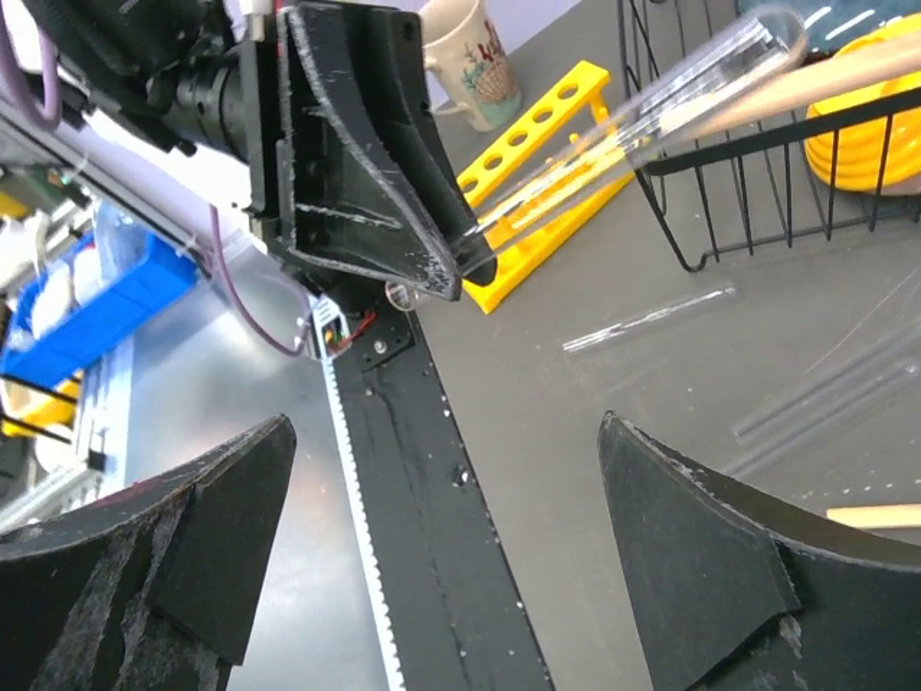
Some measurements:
Quick one: lateral offset from the jaws to the wooden stick near (897, 514)?
A: left: 26.5 cm B: right: 26.5 cm
B: right: 26.5 cm
How deep is the wooden stick near (897, 514) relative to the fingertips, in the gripper's pointing direction?
A: 3.6 cm B: 5.8 cm
B: 5.8 cm
